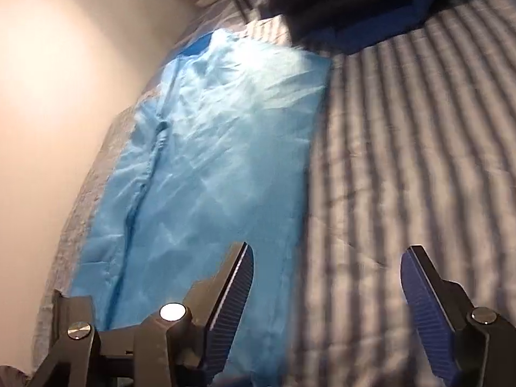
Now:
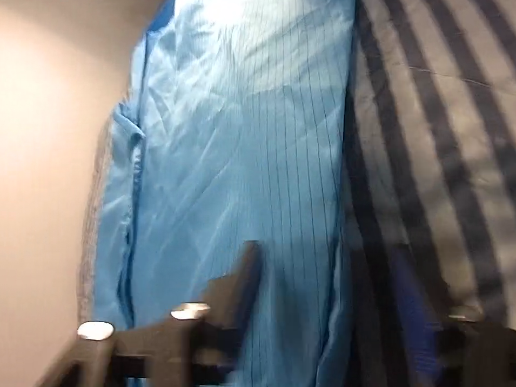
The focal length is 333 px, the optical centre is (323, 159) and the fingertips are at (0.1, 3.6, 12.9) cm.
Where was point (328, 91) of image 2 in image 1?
[307, 116]
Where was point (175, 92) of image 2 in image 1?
[201, 102]
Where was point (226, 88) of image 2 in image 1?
[243, 106]
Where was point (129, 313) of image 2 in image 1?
[130, 236]
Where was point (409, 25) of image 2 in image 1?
[349, 93]
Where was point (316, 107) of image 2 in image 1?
[299, 121]
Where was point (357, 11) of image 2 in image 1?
[327, 80]
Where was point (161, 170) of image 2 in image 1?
[183, 148]
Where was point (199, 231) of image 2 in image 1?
[208, 178]
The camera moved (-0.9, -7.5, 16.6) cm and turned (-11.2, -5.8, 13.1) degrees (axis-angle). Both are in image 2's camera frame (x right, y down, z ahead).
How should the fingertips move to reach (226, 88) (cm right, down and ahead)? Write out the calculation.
In image 1: (243, 106)
Lens distortion: small
With the camera's turn undone = (243, 106) rotated by (11.2, 5.8, -13.1) degrees = (257, 55)
Shift in y = 55 - 88 = -33 px
Pixels from centre = 55 - 159 = -104 px
Depth = (focal length × move down - pixels from centre × move ahead) / shift = (333 × (-7.5) - (-104) × 16.6) / (-33) = (-2497.5 - (-1726.4)) / (-33) = -771.1 / (-33) = 23.4 cm
Right of the camera ≈ -7.1 cm
Down from the camera ≈ -5.2 cm
From the fingertips = (right, down, depth) - fingertips = (-7.1, -5.2, 23.4) - (0.1, 3.6, 12.9) = (-7.2, -8.8, 10.5) cm
Would closing now pinch that exact spot? no
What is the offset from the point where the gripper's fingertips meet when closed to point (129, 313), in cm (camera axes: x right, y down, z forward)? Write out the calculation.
In image 1: (130, 236)
Lens distortion: too large to triangulate
Depth by eye ≈ 26.8 cm
Right of the camera ≈ -19.6 cm
Down from the camera ≈ 15.6 cm
From the fingertips = (right, down, depth) - fingertips = (-19.6, 15.6, 26.8) - (0.1, 3.6, 12.9) = (-19.7, 12.0, 13.9) cm
Would closing now pinch that exact spot? no
